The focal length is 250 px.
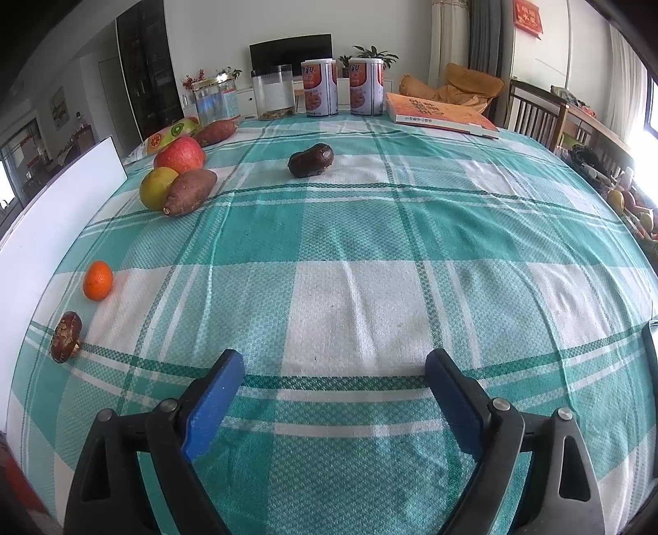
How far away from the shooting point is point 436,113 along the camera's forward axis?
350 millimetres

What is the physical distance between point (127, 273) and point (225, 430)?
164 mm

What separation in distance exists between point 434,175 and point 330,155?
10.8 cm

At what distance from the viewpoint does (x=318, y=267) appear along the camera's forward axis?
0.16 meters

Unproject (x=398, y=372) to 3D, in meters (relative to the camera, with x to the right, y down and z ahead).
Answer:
(0.031, 0.042, 0.112)

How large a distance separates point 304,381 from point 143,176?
1.425 ft

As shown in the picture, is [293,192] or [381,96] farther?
[381,96]

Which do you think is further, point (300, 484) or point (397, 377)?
point (397, 377)

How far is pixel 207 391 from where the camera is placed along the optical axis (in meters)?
0.08

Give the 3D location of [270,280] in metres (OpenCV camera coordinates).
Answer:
(-0.038, -0.002, 0.152)

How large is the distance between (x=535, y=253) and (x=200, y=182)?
0.30m

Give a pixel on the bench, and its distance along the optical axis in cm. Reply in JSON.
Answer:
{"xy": [370, 231], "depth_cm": 17.9}

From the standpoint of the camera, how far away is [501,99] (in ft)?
4.58

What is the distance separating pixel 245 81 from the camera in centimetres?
202.6

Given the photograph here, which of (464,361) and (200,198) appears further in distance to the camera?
(200,198)

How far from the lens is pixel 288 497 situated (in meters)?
0.08

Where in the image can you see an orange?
(98, 280)

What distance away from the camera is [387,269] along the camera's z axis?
0.15m

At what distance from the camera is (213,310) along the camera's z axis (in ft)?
0.45
